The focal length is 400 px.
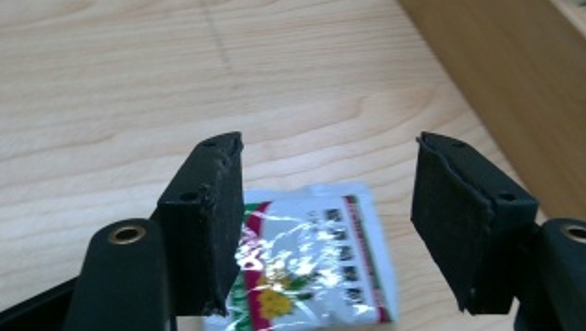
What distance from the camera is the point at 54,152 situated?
17.6 cm

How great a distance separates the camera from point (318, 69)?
0.771 feet

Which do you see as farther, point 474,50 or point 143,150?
point 474,50

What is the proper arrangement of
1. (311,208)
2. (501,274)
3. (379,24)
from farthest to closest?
1. (379,24)
2. (311,208)
3. (501,274)

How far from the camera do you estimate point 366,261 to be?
6.57 inches

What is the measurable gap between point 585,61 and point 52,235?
9.43 inches

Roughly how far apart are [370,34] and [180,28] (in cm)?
11.9

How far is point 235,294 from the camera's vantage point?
15.1 centimetres

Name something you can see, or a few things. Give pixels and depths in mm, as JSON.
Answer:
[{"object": "sachet", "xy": [309, 267], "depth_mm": 159}]

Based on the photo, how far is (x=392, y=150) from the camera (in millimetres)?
212

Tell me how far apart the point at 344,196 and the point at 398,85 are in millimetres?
93

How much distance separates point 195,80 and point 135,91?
3.0cm

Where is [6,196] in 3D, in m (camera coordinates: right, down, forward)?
(-0.115, 0.013, 0.162)

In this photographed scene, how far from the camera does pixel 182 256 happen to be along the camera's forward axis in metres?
0.08

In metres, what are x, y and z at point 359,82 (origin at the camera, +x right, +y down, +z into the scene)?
(0.039, -0.049, 0.236)

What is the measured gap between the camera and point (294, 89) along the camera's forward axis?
0.22m

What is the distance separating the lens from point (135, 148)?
184 mm

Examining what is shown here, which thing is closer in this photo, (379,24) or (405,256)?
(405,256)
